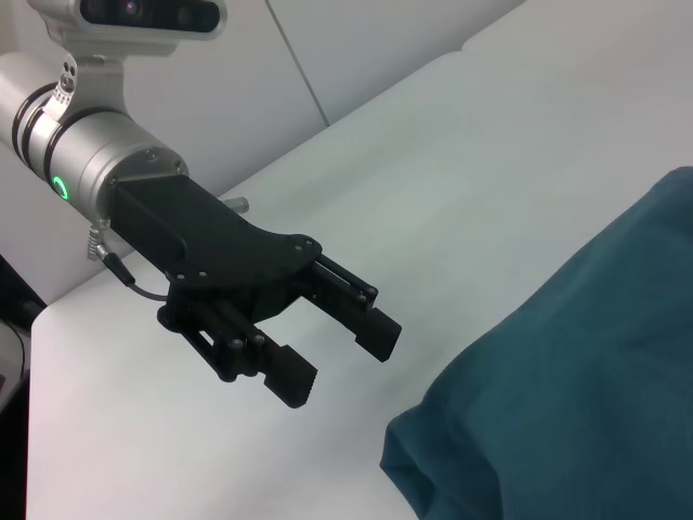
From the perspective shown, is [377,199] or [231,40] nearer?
[377,199]

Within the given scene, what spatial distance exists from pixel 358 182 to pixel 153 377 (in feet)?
0.876

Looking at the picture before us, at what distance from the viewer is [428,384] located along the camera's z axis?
403 millimetres

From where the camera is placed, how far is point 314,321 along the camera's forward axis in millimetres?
504

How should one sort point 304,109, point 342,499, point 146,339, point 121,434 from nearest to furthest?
point 342,499, point 121,434, point 146,339, point 304,109

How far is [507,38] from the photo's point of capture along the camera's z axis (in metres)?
0.765

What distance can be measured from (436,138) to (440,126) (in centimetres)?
2.2

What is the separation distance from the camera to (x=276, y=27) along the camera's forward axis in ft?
2.481

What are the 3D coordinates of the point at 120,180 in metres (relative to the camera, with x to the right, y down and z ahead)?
(-0.119, -0.042, 0.337)

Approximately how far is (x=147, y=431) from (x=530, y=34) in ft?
1.895

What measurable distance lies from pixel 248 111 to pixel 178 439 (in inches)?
17.30

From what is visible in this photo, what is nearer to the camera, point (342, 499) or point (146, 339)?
point (342, 499)

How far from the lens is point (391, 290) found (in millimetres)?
490

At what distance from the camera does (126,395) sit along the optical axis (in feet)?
1.772

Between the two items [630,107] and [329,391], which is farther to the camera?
[630,107]

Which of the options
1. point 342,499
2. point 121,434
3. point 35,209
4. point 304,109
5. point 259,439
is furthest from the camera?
point 304,109

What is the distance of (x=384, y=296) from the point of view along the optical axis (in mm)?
489

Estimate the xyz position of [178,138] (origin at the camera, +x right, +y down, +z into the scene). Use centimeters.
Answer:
(-20.1, -14.2, 75.5)

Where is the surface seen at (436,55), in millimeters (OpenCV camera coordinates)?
(107, -264, 843)

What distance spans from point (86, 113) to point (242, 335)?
177 mm

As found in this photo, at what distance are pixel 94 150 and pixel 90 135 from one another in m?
0.012

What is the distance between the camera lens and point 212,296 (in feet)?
0.926

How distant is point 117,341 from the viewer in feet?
2.032
